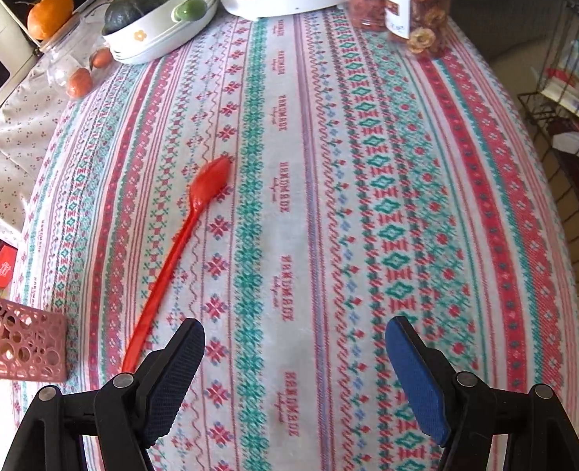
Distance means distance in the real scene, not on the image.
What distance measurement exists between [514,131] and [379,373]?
20.9cm

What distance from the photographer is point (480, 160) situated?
0.559 feet

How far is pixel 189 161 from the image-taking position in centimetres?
23.4

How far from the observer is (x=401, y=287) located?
0.159 meters

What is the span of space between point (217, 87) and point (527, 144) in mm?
290

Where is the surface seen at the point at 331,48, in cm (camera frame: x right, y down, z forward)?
(4.1, -18.8, 24.5)

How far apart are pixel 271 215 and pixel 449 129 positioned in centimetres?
15.1

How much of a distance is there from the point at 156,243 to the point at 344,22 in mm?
301

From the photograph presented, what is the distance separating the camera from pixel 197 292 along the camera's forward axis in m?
0.191

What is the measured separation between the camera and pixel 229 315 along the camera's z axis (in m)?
0.180

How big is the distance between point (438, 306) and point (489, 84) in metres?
0.207

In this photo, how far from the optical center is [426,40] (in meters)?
0.196

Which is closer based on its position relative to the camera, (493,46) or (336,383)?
(336,383)

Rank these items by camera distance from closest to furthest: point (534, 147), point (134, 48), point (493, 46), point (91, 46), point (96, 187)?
point (534, 147) → point (96, 187) → point (134, 48) → point (91, 46) → point (493, 46)

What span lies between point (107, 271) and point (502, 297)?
0.299m

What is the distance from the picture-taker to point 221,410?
0.158 m

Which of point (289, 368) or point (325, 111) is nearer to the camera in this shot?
point (289, 368)

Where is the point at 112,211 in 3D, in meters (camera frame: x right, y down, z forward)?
(-0.170, -0.023, 0.240)

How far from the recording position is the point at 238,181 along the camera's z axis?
21.5cm

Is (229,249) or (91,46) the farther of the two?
(91,46)

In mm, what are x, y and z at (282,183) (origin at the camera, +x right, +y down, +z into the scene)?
(-5, -37, 204)

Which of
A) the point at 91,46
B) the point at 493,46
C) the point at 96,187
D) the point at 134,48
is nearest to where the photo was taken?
the point at 96,187

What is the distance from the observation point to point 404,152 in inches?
7.45
